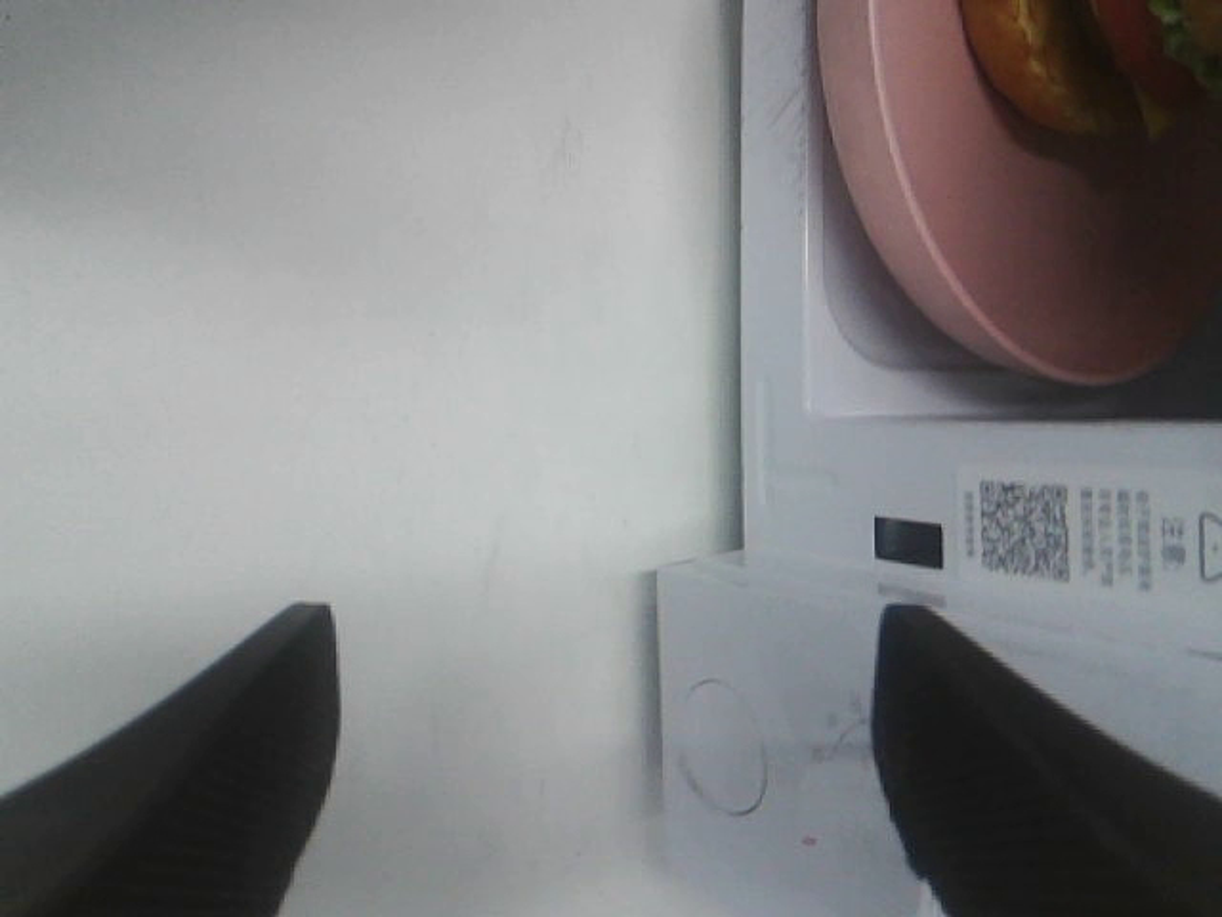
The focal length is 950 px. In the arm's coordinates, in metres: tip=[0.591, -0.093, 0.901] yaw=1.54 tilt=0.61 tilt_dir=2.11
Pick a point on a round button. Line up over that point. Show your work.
Round button: pixel (722, 759)
Going straight down, the gripper lands at: (309, 516)
Error right in the picture ≈ 0.101 m
Error up in the picture ≈ -0.070 m
Picture right, in the arm's axes = (cos(yaw), sin(yaw)) = (cos(1.54), sin(1.54)) = (0.031, 1.000)
Picture up, in the arm's axes = (-sin(yaw), cos(yaw)) = (-1.000, 0.031)
Move = error right * picture right + error up * picture up = 0.101 * (0.031, 1.000) + (-0.070) * (-1.000, 0.031) = (0.073, 0.099) m
New position = tip + move = (0.591, -0.093) + (0.073, 0.099) = (0.664, 0.006) m
Distance to move = sqrt(0.073^2 + 0.099^2) = 0.123 m
Lined up before the move (within 0.02 m)? 0.123 >= 0.02, so no
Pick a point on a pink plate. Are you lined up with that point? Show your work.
Pink plate: pixel (1058, 253)
Going straight down, the gripper lands at: (309, 516)
Error right in the picture ≈ 0.221 m
Error up in the picture ≈ 0.076 m
Picture right, in the arm's axes = (cos(yaw), sin(yaw)) = (cos(1.54), sin(1.54)) = (0.031, 1.000)
Picture up, in the arm's axes = (-sin(yaw), cos(yaw)) = (-1.000, 0.031)
Move = error right * picture right + error up * picture up = 0.221 * (0.031, 1.000) + 0.076 * (-1.000, 0.031) = (-0.069, 0.223) m
New position = tip + move = (0.591, -0.093) + (-0.069, 0.223) = (0.522, 0.130) m
Distance to move = sqrt((-0.069)^2 + 0.223^2) = 0.233 m
Lined up (within 0.02 m)? 0.233 >= 0.02, so no
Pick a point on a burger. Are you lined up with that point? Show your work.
Burger: pixel (1083, 65)
Going straight down, the gripper lands at: (309, 516)
Error right in the picture ≈ 0.216 m
Error up in the picture ≈ 0.131 m
Picture right, in the arm's axes = (cos(yaw), sin(yaw)) = (cos(1.54), sin(1.54)) = (0.031, 1.000)
Picture up, in the arm's axes = (-sin(yaw), cos(yaw)) = (-1.000, 0.031)
Move = error right * picture right + error up * picture up = 0.216 * (0.031, 1.000) + 0.131 * (-1.000, 0.031) = (-0.124, 0.220) m
New position = tip + move = (0.591, -0.093) + (-0.124, 0.220) = (0.467, 0.127) m
Distance to move = sqrt((-0.124)^2 + 0.220^2) = 0.253 m
Lined up (within 0.02 m)? 0.253 >= 0.02, so no
